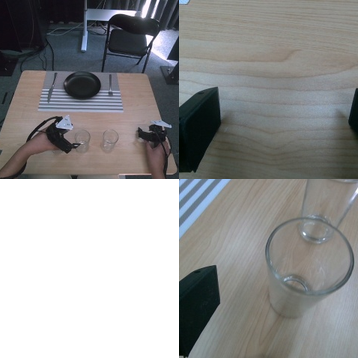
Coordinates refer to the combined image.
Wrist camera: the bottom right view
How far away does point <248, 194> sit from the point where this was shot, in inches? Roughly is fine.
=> Its depth is about 11 inches.
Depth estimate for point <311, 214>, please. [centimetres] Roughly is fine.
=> Estimated at 21 centimetres.
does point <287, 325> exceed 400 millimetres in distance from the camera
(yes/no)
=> No.
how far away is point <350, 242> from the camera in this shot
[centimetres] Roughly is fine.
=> About 24 centimetres from the camera.
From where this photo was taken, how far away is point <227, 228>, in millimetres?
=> I'd estimate 259 millimetres.
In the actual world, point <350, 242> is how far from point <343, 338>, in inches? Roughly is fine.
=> Looks like 6 inches.
